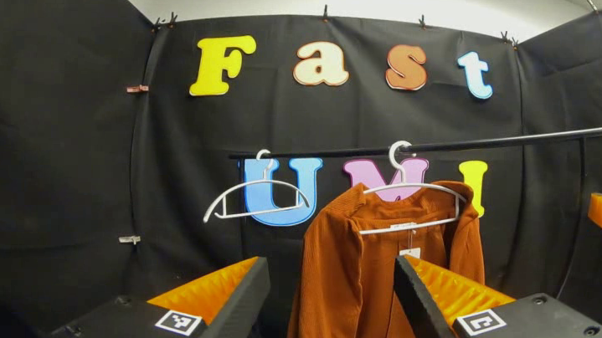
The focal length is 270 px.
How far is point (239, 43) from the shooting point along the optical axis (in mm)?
1081

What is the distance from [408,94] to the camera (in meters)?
1.06

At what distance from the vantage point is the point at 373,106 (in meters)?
1.06

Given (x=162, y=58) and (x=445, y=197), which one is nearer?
(x=445, y=197)

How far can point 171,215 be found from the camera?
103.7 cm

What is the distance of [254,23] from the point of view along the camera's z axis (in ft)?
3.60

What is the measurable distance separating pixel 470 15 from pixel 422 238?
1922 mm

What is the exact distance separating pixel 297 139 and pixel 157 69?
2.540ft

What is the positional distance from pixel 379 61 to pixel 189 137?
3.014 ft

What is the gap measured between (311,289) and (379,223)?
7.96 inches

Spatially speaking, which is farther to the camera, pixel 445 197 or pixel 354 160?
pixel 354 160

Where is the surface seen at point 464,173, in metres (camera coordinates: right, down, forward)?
(0.700, 0.043, 1.004)

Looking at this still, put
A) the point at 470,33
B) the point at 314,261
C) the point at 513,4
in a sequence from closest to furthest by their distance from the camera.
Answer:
the point at 314,261 → the point at 470,33 → the point at 513,4

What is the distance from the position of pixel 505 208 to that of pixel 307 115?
3.507ft

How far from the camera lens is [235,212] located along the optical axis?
1.03m

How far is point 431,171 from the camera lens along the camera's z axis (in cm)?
100.7

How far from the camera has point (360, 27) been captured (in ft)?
3.60

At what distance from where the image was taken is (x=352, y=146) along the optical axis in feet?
3.48

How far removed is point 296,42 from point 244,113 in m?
0.45

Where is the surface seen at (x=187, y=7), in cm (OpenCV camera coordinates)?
(-91.7, -134.1, 154.8)

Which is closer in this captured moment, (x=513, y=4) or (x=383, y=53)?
(x=383, y=53)

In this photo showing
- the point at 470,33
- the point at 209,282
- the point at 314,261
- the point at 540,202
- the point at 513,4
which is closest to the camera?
the point at 209,282

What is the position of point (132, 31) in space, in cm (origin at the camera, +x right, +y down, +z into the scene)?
(-80.5, -66.5, 89.0)
